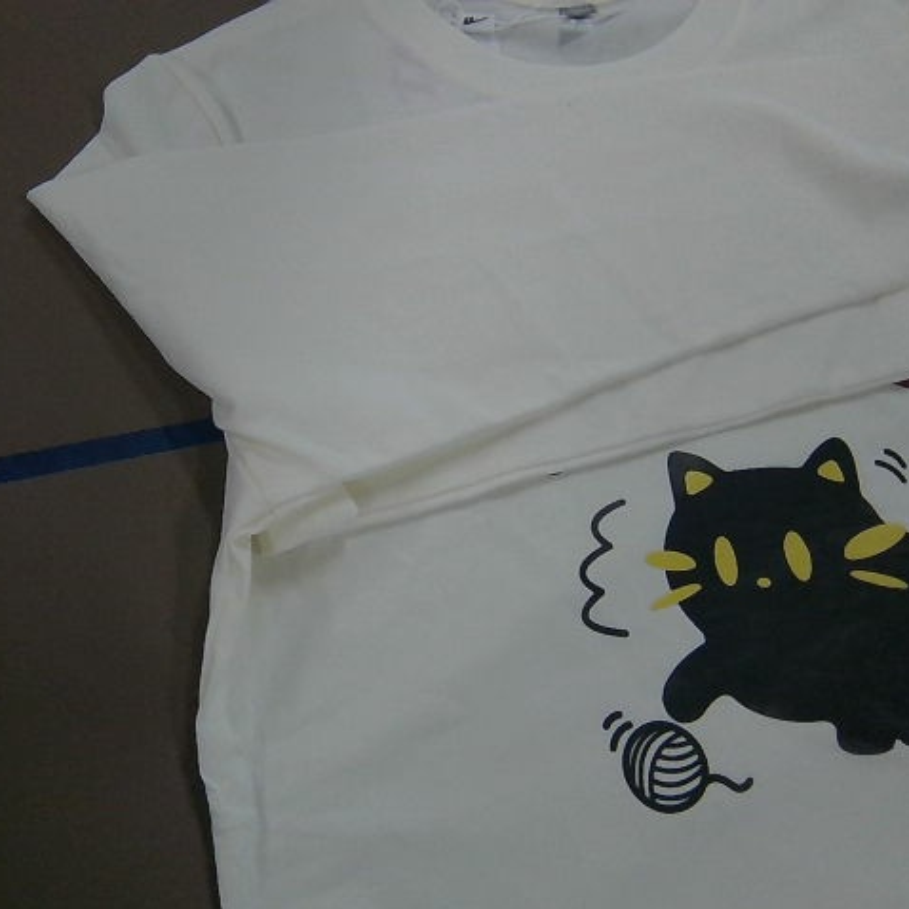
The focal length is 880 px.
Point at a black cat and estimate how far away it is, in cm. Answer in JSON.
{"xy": [830, 609], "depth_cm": 34.6}
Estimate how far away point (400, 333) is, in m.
0.361
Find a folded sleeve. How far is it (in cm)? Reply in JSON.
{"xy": [525, 286], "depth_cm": 37.5}
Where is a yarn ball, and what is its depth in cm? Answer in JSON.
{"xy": [662, 763], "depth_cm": 31.9}
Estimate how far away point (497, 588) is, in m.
0.332
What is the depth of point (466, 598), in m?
0.329
